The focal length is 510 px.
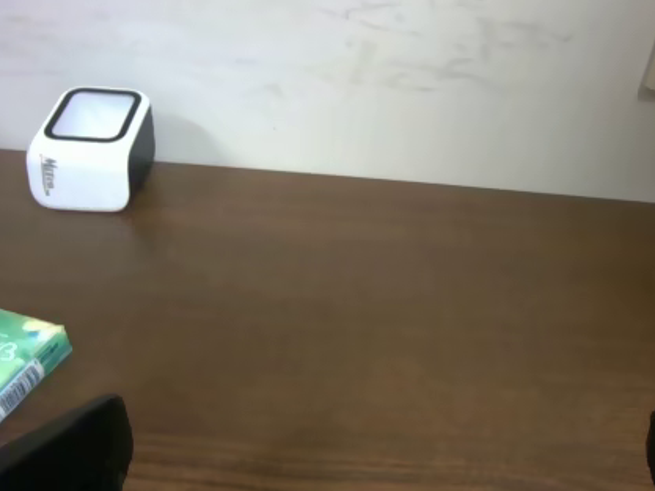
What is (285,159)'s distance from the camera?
0.64 metres

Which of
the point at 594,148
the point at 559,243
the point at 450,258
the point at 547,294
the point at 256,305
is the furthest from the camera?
the point at 594,148

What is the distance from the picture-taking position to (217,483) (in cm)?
27.1

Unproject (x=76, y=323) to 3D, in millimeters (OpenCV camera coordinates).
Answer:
(-174, 55, 376)

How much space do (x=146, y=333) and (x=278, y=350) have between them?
0.305 ft

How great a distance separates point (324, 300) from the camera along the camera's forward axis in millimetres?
410

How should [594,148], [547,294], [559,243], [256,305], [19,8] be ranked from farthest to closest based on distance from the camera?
[594,148], [19,8], [559,243], [547,294], [256,305]

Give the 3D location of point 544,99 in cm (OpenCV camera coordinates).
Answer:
(26.1, -17.6, 58.5)

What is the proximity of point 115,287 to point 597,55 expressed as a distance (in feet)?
1.84

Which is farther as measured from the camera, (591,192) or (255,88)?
(591,192)

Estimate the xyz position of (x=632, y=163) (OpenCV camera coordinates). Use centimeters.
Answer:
(39.6, -10.6, 62.0)

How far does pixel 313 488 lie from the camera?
0.27 m

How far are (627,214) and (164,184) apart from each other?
1.817ft

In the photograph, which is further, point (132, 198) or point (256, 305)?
point (132, 198)

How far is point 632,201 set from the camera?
635 millimetres

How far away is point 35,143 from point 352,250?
12.29 inches

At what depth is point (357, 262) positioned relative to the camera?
46.3 cm

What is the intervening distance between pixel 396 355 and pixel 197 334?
141 millimetres

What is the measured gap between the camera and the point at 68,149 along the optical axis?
19.59 inches

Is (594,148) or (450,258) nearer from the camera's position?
(450,258)

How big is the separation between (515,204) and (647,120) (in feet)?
0.66

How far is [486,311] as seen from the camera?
1.335 ft

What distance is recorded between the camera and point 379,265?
459 mm
